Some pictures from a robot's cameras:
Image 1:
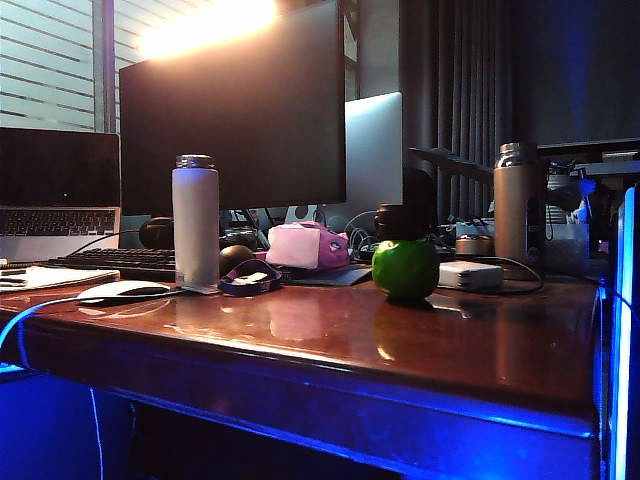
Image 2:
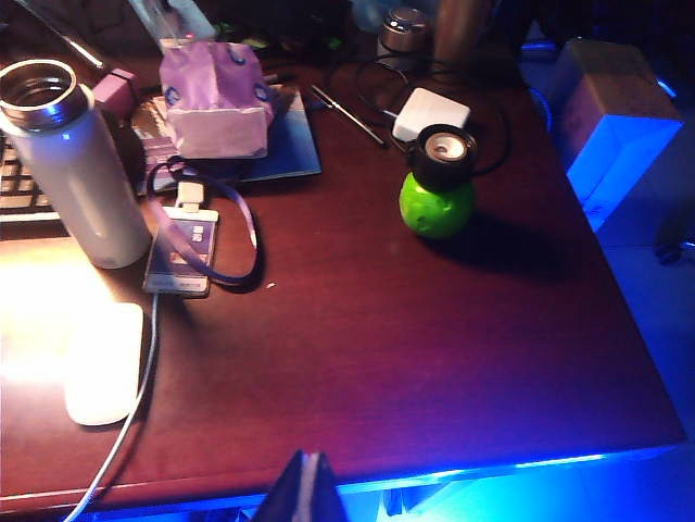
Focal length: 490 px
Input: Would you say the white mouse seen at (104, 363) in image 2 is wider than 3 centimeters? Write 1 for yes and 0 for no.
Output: 1
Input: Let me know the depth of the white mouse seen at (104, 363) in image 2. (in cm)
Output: 43.8
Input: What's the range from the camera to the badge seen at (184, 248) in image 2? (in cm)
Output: 51.1
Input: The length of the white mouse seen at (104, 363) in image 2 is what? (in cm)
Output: 11.2
